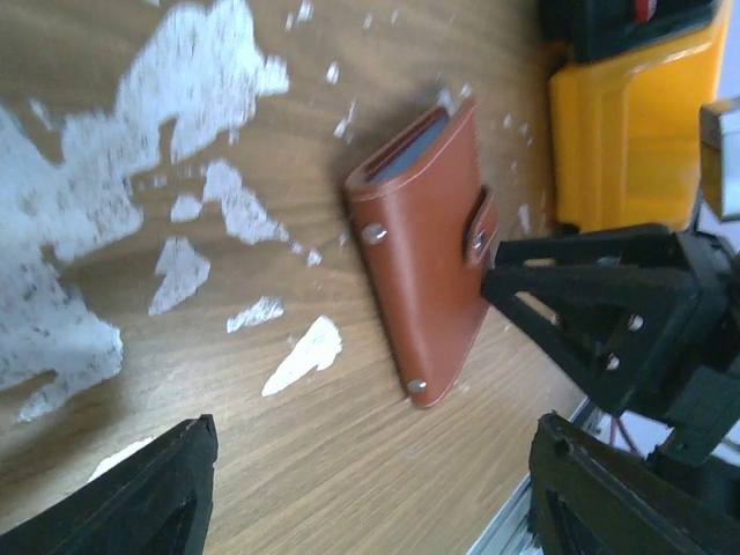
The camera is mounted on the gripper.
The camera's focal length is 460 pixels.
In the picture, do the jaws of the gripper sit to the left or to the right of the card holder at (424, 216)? Left
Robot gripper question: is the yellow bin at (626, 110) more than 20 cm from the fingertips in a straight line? Yes
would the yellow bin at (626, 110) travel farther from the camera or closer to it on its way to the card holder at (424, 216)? Closer
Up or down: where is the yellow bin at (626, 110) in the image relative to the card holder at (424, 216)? Up
